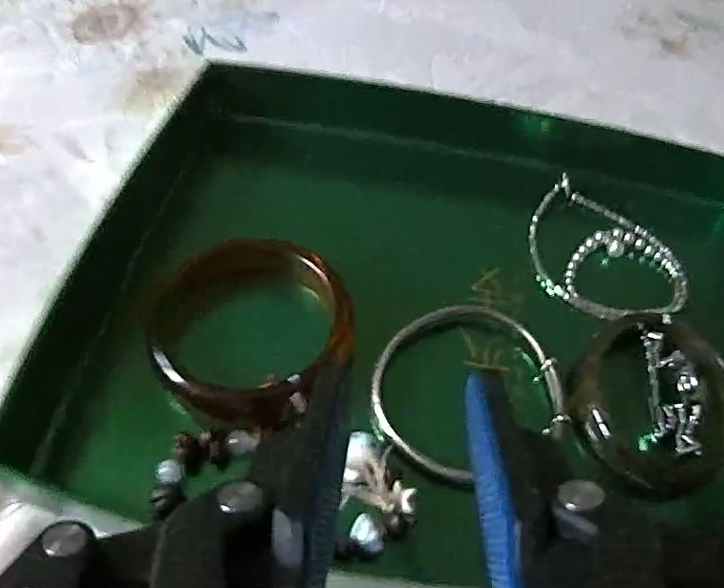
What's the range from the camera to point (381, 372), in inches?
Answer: Point (381, 372) sits about 7.9 in away.
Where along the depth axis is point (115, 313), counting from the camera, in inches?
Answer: Roughly 8.3 in.
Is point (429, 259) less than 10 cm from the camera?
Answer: No.
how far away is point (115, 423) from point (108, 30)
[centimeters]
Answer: Approximately 29.7 cm.
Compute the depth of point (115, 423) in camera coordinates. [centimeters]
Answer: Its depth is about 18.4 cm.
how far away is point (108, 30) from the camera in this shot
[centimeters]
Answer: Roughly 35.3 cm.
